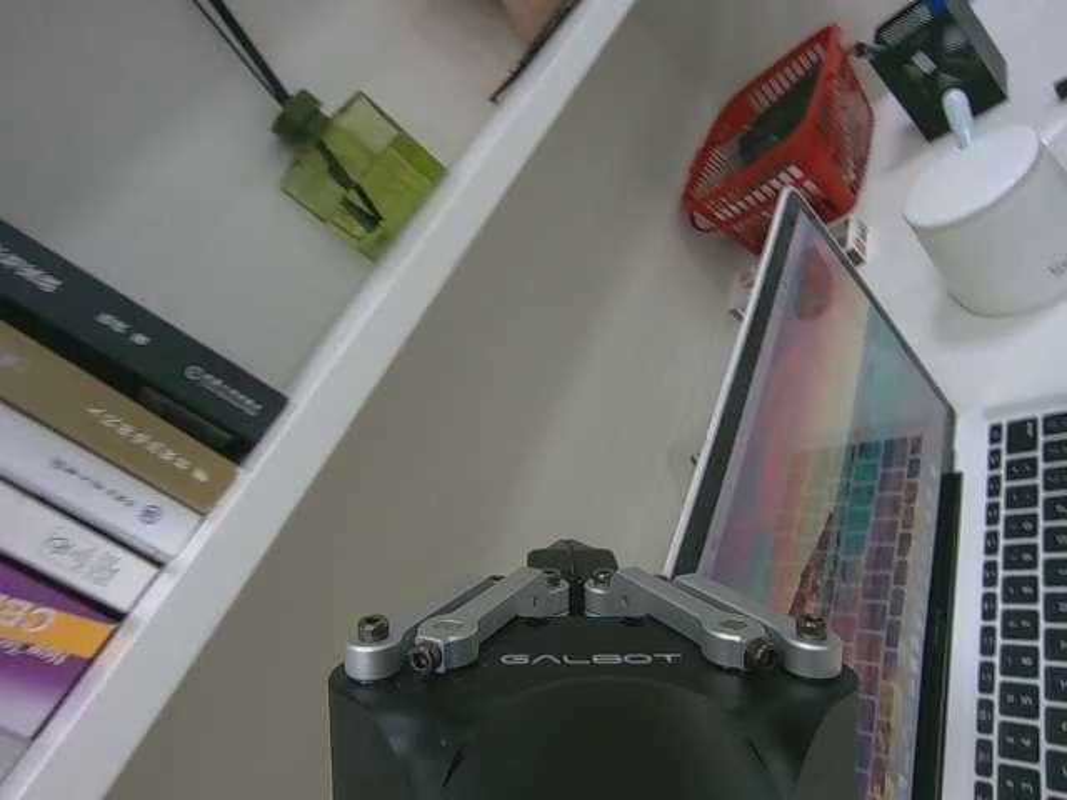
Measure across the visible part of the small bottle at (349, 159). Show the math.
Real size ~ 9.7 cm
Endpoints: (308, 210), (385, 116)
Size in the image = sqrt((385 - 308)**2 + (210 - 116)**2) = 122 px
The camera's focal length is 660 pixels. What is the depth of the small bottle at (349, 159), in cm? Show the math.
Distance = focal length * real size / size in the image = 660 * 9.7 / 122 = 52.5 cm
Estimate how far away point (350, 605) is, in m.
0.455
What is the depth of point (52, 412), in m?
0.221
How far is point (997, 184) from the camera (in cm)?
40.6
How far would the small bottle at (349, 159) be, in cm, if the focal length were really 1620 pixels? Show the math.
Distance = focal length * real size / size in the image = 1620 * 9.7 / 122 = 128.8 cm
